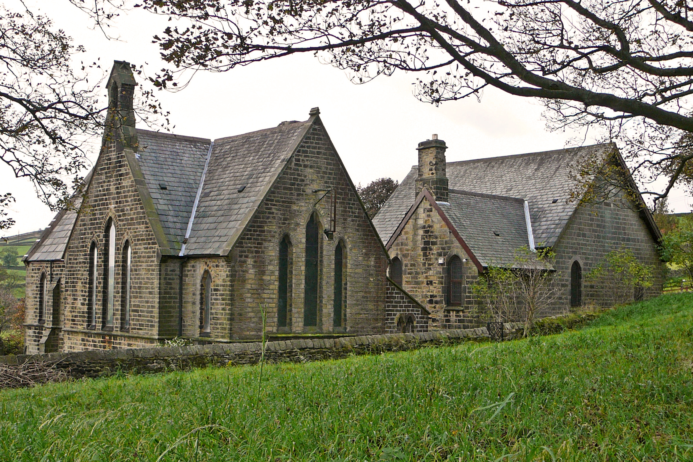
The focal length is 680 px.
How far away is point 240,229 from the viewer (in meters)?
21.5

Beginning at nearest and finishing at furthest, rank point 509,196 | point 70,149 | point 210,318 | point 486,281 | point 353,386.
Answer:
point 353,386 → point 70,149 → point 210,318 → point 486,281 → point 509,196

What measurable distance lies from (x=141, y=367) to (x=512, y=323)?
35.1 ft

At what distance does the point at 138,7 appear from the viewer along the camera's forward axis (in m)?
9.17

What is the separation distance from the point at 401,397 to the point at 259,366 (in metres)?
6.49

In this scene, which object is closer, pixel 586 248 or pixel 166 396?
pixel 166 396

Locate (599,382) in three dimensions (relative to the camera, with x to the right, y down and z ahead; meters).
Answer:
(3.01, 1.81, 8.12)

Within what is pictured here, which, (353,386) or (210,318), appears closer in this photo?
(353,386)

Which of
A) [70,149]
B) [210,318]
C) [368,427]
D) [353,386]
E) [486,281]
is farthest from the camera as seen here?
[486,281]

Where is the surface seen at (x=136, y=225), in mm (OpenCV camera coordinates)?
(-7301, -185, 23719)

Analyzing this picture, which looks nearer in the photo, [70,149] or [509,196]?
[70,149]

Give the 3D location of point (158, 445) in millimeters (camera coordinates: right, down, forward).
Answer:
(-1453, 1661, 5270)

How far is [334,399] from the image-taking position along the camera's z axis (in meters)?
7.42

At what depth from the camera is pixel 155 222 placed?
23172 millimetres

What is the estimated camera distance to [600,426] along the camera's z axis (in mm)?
6219

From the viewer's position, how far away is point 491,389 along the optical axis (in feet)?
25.0

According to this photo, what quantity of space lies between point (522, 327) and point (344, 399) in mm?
13513

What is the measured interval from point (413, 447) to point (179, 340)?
18.0m

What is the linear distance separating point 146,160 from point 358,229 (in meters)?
8.23

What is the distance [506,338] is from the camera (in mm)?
18688

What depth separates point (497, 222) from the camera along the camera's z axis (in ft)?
96.6

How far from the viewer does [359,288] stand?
2403 centimetres

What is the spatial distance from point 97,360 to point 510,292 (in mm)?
17132
